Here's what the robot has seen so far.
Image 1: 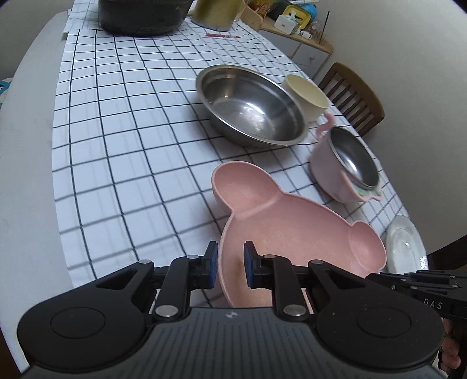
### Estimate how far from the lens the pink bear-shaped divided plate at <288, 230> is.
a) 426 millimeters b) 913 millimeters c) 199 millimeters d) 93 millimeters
c

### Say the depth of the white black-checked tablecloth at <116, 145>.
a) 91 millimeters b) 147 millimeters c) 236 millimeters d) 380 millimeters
c

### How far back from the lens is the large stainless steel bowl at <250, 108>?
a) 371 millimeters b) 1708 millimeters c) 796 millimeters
a

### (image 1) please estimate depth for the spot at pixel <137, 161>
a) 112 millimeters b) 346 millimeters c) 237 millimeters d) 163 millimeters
c

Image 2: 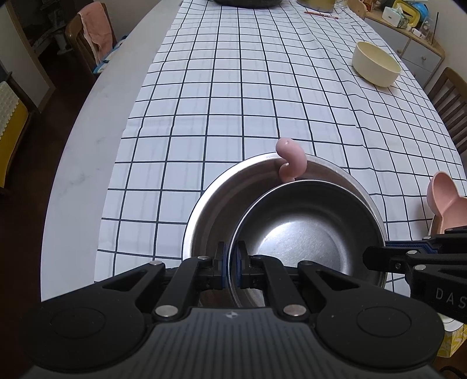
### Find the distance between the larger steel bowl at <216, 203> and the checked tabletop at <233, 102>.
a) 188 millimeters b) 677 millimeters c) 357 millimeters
a

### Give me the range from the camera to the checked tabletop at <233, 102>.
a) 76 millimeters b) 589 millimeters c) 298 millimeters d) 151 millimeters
c

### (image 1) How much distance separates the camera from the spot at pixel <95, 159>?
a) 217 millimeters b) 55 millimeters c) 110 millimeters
a

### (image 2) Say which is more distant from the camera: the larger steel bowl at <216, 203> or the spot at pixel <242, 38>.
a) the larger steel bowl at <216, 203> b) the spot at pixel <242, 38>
b

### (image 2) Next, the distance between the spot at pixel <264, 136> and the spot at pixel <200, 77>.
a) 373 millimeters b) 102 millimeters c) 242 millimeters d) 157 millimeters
d

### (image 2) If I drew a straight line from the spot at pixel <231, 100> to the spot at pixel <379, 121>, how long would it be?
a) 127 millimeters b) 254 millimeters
b

